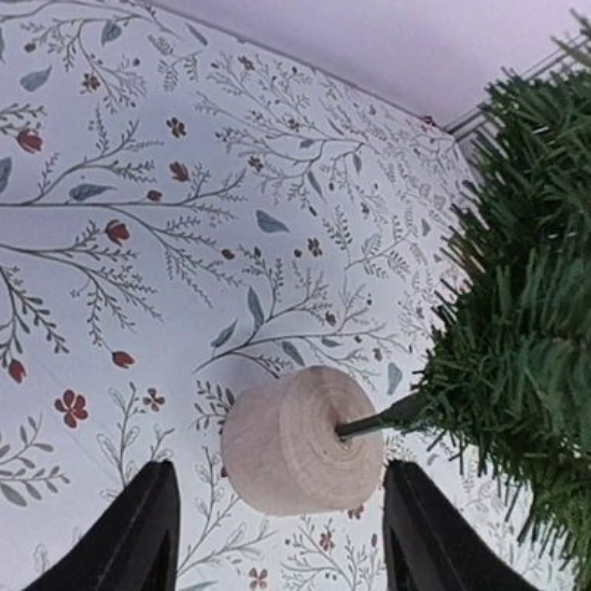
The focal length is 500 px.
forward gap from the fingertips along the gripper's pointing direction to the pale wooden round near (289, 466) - 9.0 cm.
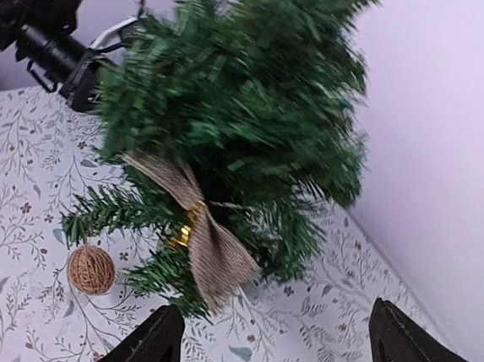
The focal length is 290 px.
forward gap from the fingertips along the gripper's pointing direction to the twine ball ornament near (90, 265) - 12.6 cm.
